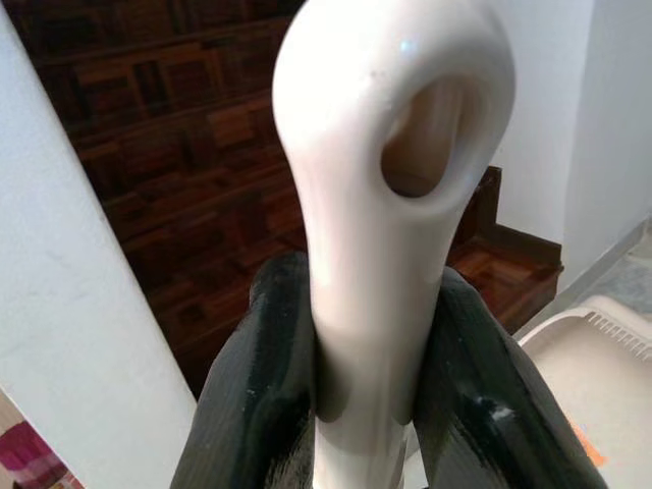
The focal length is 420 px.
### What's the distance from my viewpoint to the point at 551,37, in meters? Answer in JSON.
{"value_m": 0.851}

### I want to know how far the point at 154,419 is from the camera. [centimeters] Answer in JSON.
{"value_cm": 49.5}

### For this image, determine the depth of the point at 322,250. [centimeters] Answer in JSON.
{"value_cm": 6.1}

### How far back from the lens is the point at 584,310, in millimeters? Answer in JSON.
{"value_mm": 515}

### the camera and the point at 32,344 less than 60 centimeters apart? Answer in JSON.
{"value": true}

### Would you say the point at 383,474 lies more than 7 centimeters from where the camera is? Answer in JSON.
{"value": true}

